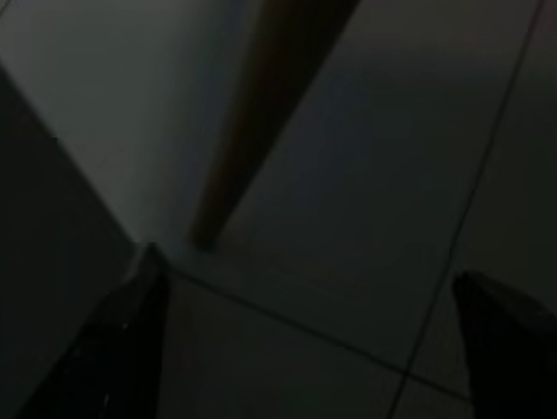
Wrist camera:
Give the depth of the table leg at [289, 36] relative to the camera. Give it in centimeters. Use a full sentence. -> The table leg at [289, 36] appears at a camera distance of 35.6 centimeters.
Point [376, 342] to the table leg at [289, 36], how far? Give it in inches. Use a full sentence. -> The distance of point [376, 342] from the table leg at [289, 36] is about 16.8 inches.
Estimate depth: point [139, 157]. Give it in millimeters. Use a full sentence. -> Measured from the camera, point [139, 157] is 758 millimeters away.
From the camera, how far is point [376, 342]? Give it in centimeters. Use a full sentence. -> From the viewpoint of this photo, point [376, 342] is 70.2 centimeters away.
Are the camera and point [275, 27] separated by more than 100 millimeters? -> Yes.
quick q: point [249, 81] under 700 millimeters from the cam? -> Yes.
